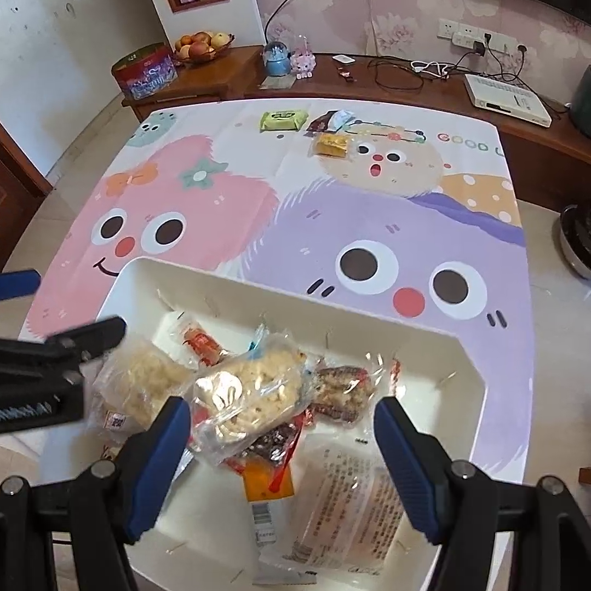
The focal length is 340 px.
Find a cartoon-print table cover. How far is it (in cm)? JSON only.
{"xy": [406, 229], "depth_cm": 34.8}
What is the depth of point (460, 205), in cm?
35.1
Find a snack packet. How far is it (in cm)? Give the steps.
Location: (242, 397)
Opposite edges: (225, 360), (266, 432)
Apparent size = √((266 − 225)² + (432 − 360)²) = 83 px
Physical size ≈ 6.1 cm
Distance from the camera = focal length × physical size / apparent size = 340 × 6.1 / 83 = 25.0 cm
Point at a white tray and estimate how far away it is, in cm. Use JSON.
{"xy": [199, 545], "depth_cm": 24.7}
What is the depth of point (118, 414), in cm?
24.7
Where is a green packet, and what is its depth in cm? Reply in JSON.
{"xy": [291, 118], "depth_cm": 44.6}
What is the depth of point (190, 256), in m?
0.383
